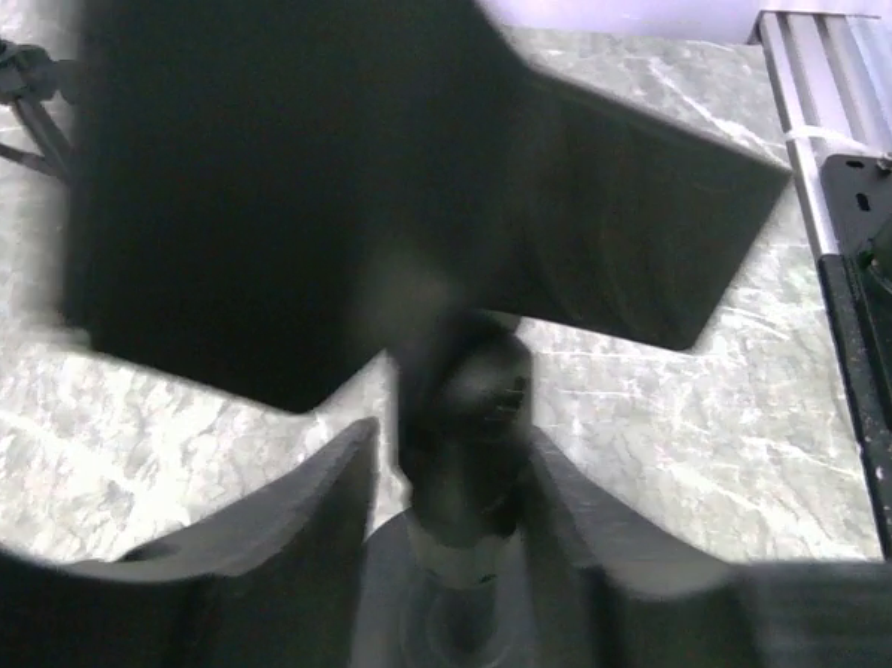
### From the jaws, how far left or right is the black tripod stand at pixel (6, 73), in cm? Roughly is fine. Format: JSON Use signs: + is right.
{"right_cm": -23}

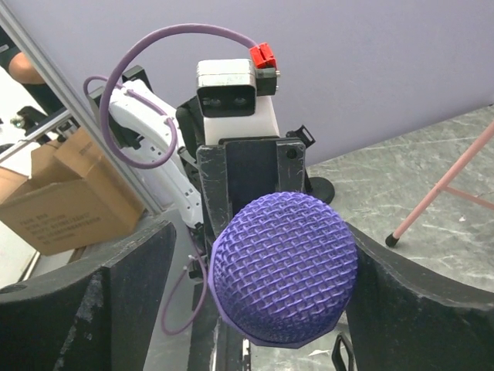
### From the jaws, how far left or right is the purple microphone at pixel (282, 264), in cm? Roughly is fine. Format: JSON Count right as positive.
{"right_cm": 1}

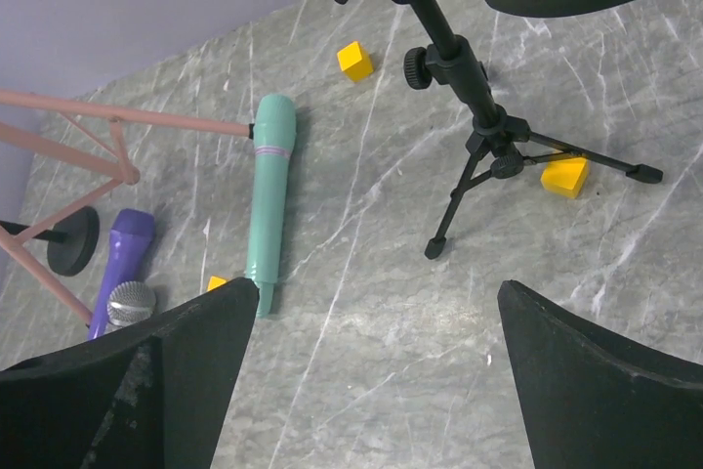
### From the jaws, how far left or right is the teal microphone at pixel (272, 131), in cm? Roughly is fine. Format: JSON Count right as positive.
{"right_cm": -12}

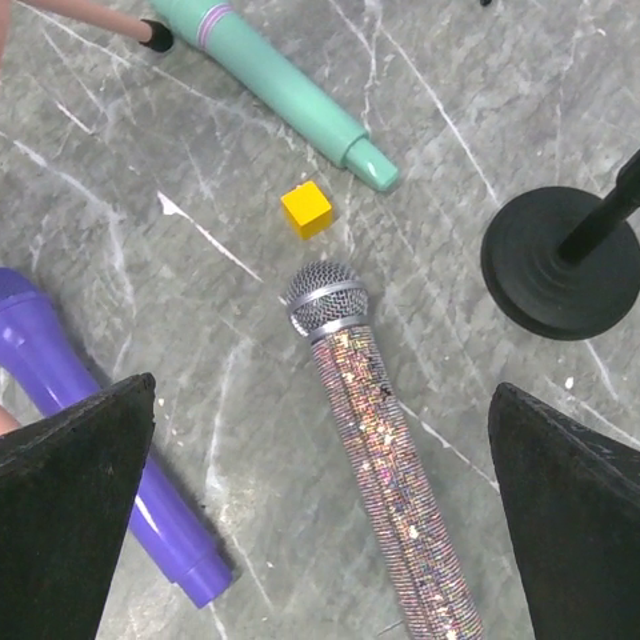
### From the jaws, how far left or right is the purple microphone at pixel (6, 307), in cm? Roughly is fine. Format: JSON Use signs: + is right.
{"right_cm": -19}

